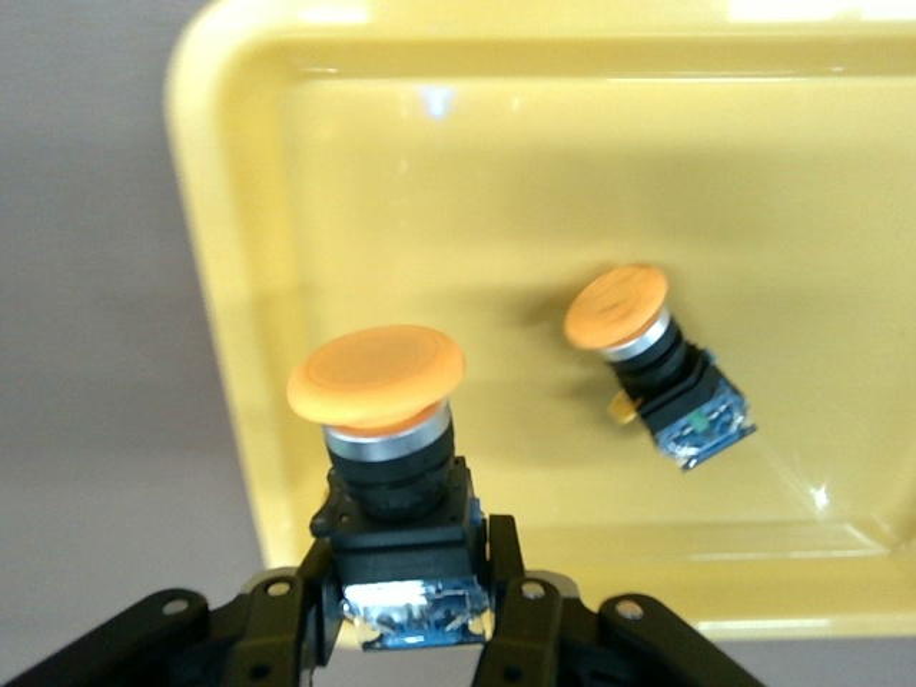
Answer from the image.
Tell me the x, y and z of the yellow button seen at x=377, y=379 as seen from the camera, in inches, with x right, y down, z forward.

-0.7, 0.3, 4.9

